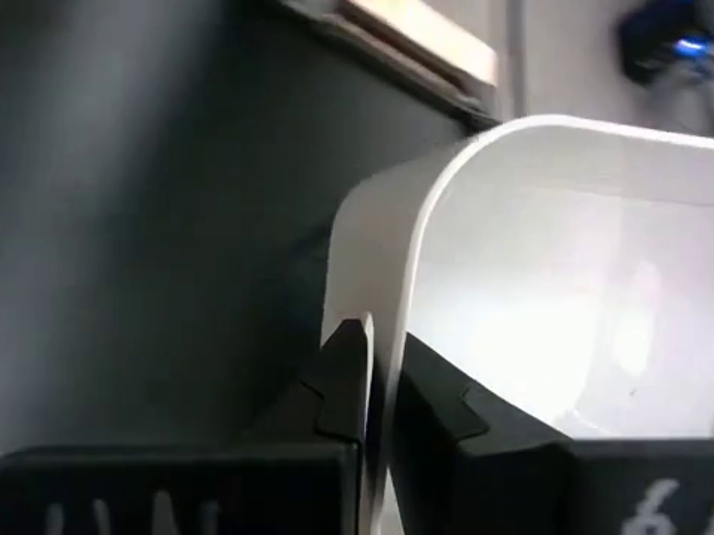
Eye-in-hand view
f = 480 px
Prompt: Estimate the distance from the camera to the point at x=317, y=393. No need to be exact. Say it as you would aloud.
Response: seven centimetres

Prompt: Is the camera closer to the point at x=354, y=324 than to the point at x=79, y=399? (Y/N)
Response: Y

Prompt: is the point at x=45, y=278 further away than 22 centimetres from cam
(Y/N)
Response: Y

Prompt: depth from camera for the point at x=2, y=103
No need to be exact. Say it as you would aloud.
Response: thirty-five centimetres

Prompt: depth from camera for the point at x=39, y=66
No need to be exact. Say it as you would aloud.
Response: thirty-seven centimetres

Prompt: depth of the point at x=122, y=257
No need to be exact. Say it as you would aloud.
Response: thirty-seven centimetres

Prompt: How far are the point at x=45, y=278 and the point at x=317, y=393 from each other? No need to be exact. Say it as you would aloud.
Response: thirty-five centimetres

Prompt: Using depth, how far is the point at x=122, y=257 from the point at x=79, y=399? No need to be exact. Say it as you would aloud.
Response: eleven centimetres

